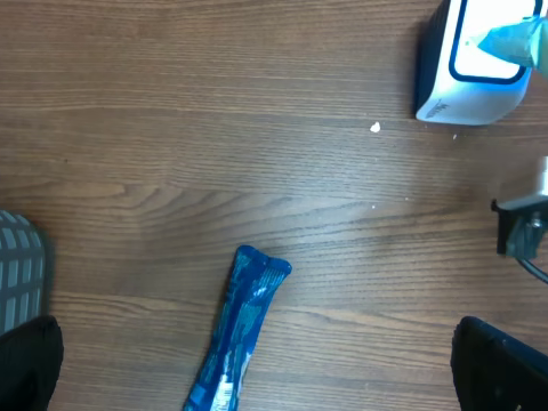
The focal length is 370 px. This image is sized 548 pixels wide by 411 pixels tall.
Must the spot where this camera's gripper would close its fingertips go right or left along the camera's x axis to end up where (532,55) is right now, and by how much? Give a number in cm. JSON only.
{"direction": "right", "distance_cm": 20.1}

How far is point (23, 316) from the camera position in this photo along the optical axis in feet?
1.045

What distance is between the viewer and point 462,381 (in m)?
0.085

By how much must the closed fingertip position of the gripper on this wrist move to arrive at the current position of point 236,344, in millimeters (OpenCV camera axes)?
(-31, 106, 277)

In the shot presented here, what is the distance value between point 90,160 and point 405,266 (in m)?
0.372

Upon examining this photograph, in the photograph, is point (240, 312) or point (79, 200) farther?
point (79, 200)

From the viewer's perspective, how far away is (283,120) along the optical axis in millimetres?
420

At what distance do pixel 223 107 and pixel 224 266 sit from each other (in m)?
0.178

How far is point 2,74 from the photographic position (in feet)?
1.349

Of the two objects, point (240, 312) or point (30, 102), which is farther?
point (30, 102)

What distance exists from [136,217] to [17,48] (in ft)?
0.807

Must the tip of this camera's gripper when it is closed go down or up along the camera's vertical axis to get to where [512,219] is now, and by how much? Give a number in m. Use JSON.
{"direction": "up", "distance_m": 0.025}

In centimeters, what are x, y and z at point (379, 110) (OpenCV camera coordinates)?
(11.8, -10.7, 42.5)

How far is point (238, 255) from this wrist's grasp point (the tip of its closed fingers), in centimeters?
30.4

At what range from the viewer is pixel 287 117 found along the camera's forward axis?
421mm

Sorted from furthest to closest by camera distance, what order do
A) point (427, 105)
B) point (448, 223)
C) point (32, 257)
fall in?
point (448, 223) > point (427, 105) > point (32, 257)

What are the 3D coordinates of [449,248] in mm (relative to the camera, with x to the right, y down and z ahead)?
(192, 47, 418)

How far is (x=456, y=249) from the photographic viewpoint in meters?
0.418

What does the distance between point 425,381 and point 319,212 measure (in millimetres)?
216

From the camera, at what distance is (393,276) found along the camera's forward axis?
1.357ft

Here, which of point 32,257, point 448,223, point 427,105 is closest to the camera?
point 32,257

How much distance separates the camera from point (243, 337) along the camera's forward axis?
37.8 cm

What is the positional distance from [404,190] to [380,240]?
2.44 inches

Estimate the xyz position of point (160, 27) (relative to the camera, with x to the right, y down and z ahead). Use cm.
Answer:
(-13.2, -20.6, 42.2)

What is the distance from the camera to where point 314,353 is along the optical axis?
1.328 ft

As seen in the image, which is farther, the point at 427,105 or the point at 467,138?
the point at 467,138

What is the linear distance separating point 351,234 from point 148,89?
281 millimetres
